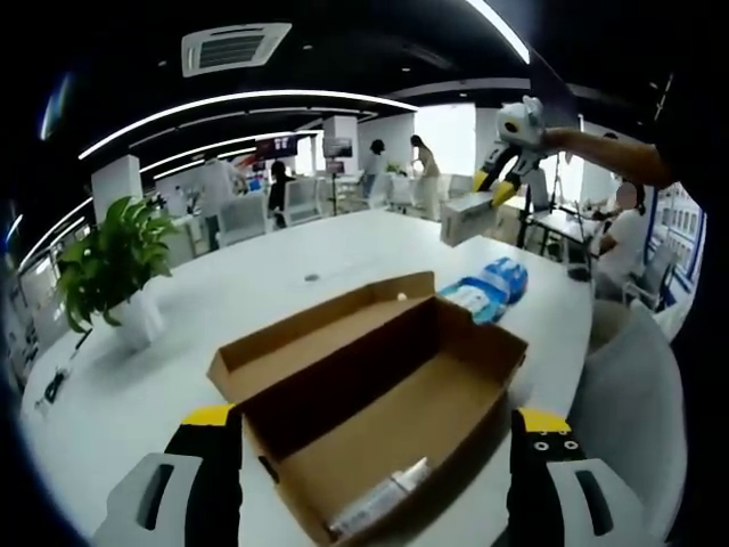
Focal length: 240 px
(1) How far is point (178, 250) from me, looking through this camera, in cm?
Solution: Looks like 214.4 centimeters.
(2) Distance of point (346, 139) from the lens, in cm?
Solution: It's roughly 308.1 centimeters from the lens.
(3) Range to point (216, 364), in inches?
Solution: That's 9.6 inches.
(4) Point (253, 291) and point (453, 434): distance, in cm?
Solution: They're about 53.8 centimeters apart.
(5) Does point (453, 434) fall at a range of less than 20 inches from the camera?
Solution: yes
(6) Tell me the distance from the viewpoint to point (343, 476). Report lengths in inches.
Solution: Roughly 8.0 inches from the viewpoint.
